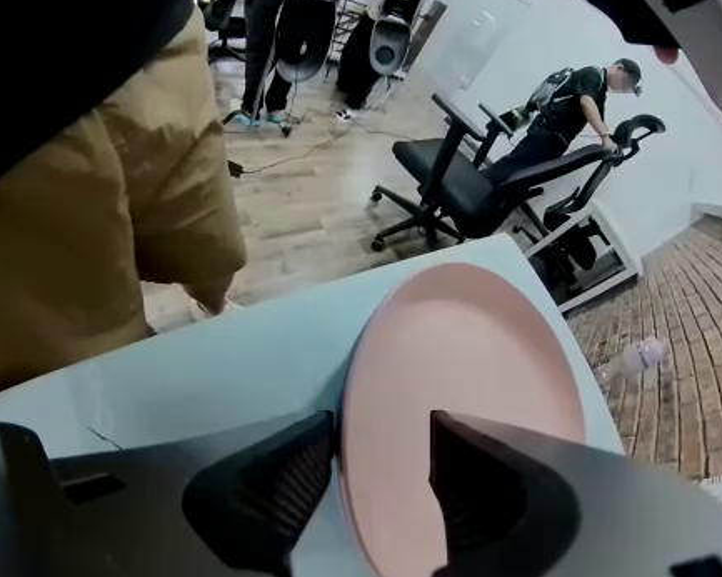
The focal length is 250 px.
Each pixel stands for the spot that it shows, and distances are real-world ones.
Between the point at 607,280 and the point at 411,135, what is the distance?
2251 millimetres

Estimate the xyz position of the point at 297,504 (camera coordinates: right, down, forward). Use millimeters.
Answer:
(-23, 73, 70)

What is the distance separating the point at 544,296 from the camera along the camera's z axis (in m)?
0.354

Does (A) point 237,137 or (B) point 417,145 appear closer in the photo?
(B) point 417,145

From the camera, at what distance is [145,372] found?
133mm

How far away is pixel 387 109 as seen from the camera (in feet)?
8.375

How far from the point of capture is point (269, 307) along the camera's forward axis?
186 millimetres

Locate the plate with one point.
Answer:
[477,352]

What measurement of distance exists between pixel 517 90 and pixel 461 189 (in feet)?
8.966

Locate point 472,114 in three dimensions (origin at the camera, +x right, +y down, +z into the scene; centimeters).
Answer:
(147.0, -235.5, 282.9)

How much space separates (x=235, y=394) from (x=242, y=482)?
118mm

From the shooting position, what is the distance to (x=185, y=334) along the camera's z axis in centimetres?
15.4

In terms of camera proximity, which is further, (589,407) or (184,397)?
(589,407)

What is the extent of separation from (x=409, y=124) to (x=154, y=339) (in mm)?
3115

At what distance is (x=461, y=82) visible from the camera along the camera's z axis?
9.189 feet

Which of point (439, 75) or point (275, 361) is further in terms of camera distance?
point (439, 75)

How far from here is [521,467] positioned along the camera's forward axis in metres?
0.046

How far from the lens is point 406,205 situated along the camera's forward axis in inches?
59.00
